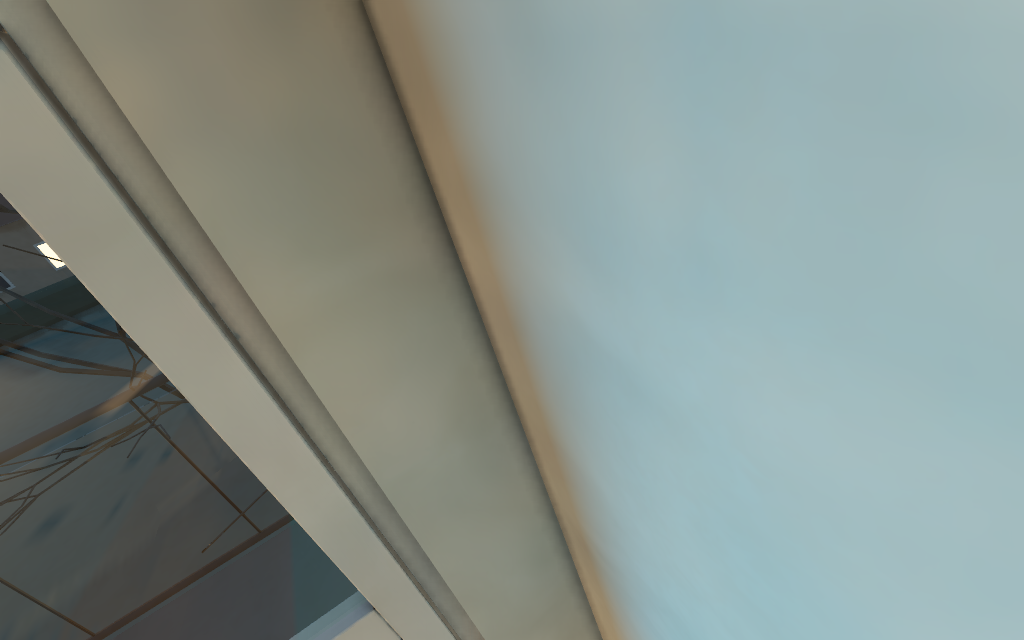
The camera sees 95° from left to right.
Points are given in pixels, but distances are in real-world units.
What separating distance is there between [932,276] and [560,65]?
235 mm

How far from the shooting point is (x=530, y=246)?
0.487m

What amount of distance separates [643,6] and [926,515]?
292mm

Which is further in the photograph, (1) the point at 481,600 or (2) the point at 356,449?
(1) the point at 481,600

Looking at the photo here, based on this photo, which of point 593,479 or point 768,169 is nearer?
point 768,169

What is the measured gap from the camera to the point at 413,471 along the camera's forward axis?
2.773ft

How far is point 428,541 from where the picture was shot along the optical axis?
929 mm

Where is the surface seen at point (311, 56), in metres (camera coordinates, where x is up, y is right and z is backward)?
(0.303, -0.231, -0.544)

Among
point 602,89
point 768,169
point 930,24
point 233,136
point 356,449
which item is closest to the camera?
point 930,24

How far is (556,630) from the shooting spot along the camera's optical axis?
1.305 metres

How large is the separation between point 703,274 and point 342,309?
0.523 meters

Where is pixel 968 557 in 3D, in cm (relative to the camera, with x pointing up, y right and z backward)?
(-11.6, 22.3, -23.1)

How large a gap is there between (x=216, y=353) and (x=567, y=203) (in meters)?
0.521

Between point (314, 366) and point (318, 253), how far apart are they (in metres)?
0.167

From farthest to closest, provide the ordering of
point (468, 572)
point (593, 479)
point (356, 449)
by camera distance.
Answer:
point (468, 572) > point (356, 449) > point (593, 479)

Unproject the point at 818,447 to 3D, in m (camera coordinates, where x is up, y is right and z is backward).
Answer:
(-0.076, 0.182, -0.280)

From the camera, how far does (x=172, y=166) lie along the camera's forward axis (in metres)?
0.518

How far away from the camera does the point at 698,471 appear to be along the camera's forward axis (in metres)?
0.419

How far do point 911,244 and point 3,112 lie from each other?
720mm

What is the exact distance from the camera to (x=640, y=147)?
0.283 meters

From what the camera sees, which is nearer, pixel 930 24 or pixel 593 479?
pixel 930 24

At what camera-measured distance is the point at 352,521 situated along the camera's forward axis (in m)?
0.843

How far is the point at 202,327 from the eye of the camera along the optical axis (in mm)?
609
